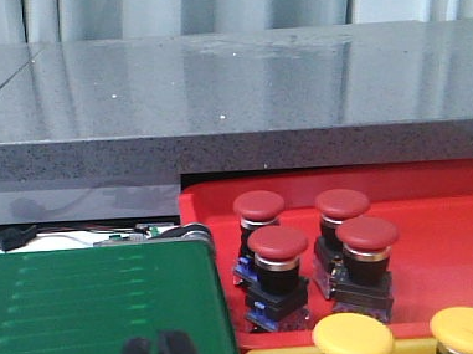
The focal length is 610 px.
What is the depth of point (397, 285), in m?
0.469
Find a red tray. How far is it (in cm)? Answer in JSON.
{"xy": [472, 217], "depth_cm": 55.3}
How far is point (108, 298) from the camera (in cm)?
36.0
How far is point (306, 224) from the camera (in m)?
0.566
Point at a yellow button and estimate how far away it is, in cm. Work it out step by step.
Pixel: (350, 338)
Edge pixels: (313, 339), (392, 339)
Span in the image = 392 - 313 = 79 px
True span ≈ 3.7 cm
Distance from the camera = focal length * true span / span in the image = 610 * 3.7 / 79 = 28.6 cm
